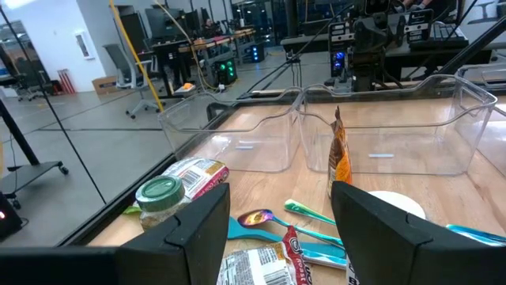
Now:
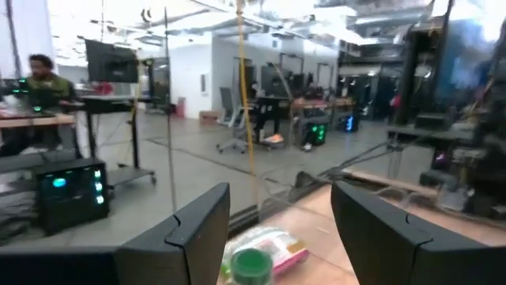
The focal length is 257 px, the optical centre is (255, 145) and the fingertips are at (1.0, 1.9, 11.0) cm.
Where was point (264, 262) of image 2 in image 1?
[173, 182]
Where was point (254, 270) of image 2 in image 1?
[161, 193]
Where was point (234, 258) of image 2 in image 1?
[140, 190]
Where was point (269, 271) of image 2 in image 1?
[179, 188]
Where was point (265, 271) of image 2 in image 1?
[174, 191]
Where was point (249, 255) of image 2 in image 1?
[157, 182]
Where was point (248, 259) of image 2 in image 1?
[155, 186]
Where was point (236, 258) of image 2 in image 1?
[142, 189]
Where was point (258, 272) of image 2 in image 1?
[166, 194]
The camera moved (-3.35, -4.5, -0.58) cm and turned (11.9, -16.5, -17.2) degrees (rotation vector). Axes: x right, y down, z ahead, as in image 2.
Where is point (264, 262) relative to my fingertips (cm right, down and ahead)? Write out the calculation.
In image 1: (173, 182)
Lens distortion: small
With the camera's turn undone = (173, 182) rotated by (-11.9, 16.5, 17.2) degrees = (232, 220)
Shift in y = 220 - 262 = -42 px
Pixels from centre = 220 - 145 = 75 px
Depth = (focal length × move down - pixels from centre × move ahead) / shift = (257 × (-4.5) - 75 × (-0.58)) / (-42) = (-1156.5 - (-43.5)) / (-42) = -1113 / (-42) = 26.5 cm
Right of the camera = (x - centre x) × depth / focal length = (264 - 255) × 26.5 / 257 = 0.9 cm
Down from the camera = (y - centre y) × depth / focal length = (262 - 145) × 26.5 / 257 = 12.1 cm
Offset = (right, down, depth) - fingertips = (0.9, 12.1, 26.5) - (1.0, 1.9, 11.0) = (-0.1, 10.2, 15.5) cm
Would the fingertips close on that exact spot? no
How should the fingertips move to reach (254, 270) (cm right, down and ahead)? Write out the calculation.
In image 1: (161, 193)
Lens distortion: small
With the camera's turn undone = (161, 193) rotated by (-11.9, 16.5, 17.2) degrees = (218, 226)
Shift in y = 226 - 270 = -44 px
Pixels from centre = 226 - 145 = 81 px
Depth = (focal length × move down - pixels from centre × move ahead) / shift = (257 × (-4.5) - 81 × (-0.58)) / (-44) = (-1156.5 - (-46.98)) / (-44) = -1109.52 / (-44) = 25.2 cm
Right of the camera = (x - centre x) × depth / focal length = (254 - 255) × 25.2 / 257 = -0.1 cm
Down from the camera = (y - centre y) × depth / focal length = (270 - 145) × 25.2 / 257 = 12.3 cm
Offset = (right, down, depth) - fingertips = (-0.1, 12.3, 25.2) - (1.0, 1.9, 11.0) = (-1.1, 10.4, 14.2) cm
Would the fingertips close on that exact spot? no
